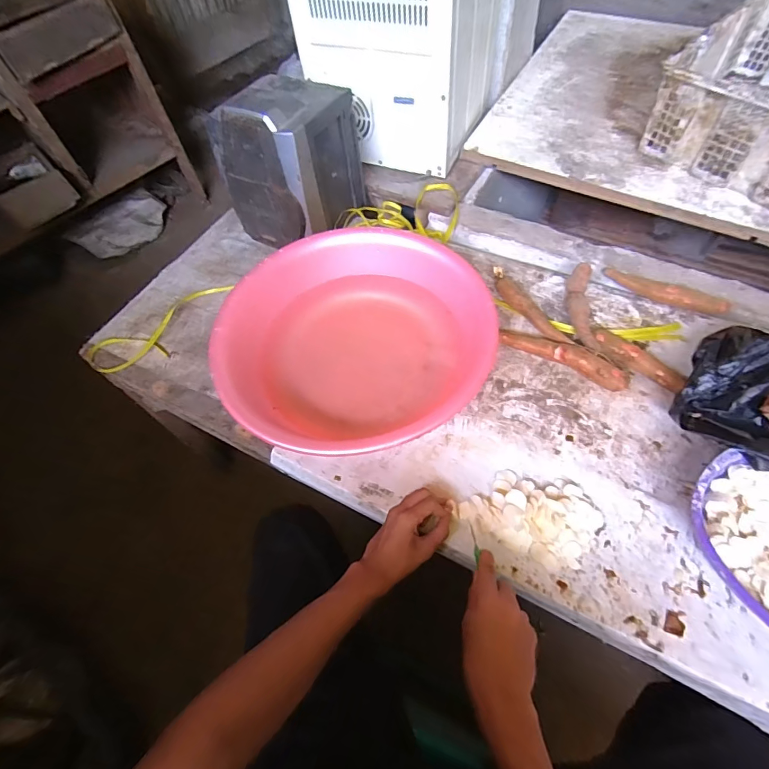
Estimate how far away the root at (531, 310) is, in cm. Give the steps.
Endpoints: (494, 266), (566, 343)
Real size ≈ 18.6 cm
Size in pixels = √((566 − 494)² + (343 − 266)²) = 105 px
Focal length ≈ 420 px
Depth = focal length × real size ÷ size in pixels = 420 × 18.6 ÷ 105 = 74.4 cm
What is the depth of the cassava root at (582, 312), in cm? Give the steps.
Endpoints: (582, 262), (592, 350)
Real size ≈ 15.3 cm
Size in pixels = √((592 − 582)² + (350 − 262)²) = 89 px
Depth = focal length × real size ÷ size in pixels = 420 × 15.3 ÷ 89 = 72.2 cm
